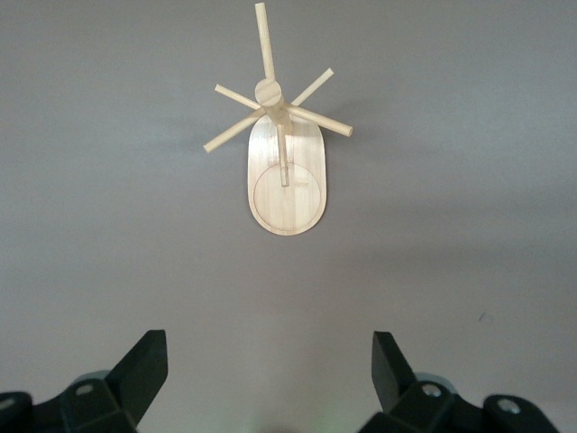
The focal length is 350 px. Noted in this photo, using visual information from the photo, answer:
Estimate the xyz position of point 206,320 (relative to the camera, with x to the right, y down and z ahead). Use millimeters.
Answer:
(-161, 191, 663)

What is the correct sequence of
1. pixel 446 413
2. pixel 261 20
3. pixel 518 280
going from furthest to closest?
1. pixel 518 280
2. pixel 261 20
3. pixel 446 413

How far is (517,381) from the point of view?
2.158ft

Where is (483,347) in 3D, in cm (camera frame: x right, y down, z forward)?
(36.1, 23.9, 65.1)

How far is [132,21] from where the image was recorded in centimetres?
59.1

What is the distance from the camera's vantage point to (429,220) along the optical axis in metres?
0.620

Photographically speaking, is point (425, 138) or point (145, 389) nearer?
point (145, 389)

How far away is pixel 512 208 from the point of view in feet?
2.008

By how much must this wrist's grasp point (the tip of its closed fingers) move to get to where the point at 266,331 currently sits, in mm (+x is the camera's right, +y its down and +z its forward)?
(-37, 148, 498)

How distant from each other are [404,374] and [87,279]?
0.694m

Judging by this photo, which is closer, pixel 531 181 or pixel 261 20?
pixel 261 20

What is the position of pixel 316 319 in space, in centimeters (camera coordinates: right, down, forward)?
(4.8, 18.6, 65.4)

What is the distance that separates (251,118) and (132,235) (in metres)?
0.397

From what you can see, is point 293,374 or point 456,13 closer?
point 456,13

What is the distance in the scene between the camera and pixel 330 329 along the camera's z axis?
656mm

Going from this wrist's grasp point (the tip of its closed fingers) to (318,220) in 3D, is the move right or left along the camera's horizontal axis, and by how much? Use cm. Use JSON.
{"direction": "right", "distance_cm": 5.9}

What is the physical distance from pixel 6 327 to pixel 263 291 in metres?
0.514

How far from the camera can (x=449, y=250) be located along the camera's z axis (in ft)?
2.056

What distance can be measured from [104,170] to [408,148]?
1.787 ft

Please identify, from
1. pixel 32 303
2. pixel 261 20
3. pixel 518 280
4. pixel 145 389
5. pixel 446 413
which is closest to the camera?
pixel 446 413

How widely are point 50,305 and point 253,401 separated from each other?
43.8 centimetres

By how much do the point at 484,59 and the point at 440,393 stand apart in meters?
0.639

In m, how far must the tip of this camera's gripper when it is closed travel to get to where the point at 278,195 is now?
0.463

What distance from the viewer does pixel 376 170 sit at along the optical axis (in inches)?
24.08

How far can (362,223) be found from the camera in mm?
625

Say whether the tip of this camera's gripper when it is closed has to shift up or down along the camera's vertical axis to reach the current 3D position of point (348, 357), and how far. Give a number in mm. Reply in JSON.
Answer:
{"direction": "down", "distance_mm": 199}

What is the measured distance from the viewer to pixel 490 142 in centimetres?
59.8
